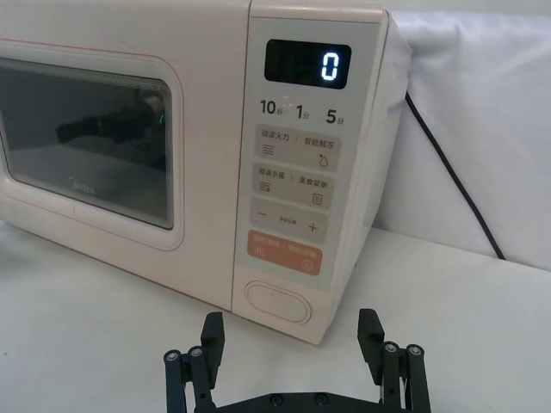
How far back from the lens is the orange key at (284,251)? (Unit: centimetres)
25.0 cm

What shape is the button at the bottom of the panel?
A rounded oval

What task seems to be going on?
Possibly operating a microwave with a gripper

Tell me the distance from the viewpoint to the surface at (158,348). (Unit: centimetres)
26.8 cm

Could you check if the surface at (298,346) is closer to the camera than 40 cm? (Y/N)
Y

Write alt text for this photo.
A robot gripper faces a pale pink microwave with a lit display on a white surface.

